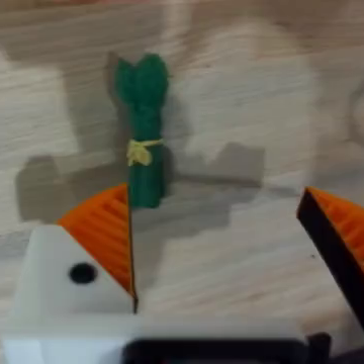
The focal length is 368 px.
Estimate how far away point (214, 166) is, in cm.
28.1
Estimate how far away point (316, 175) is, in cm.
31.1
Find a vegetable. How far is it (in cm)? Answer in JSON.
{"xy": [143, 126], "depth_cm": 23.3}
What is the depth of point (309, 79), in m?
0.28
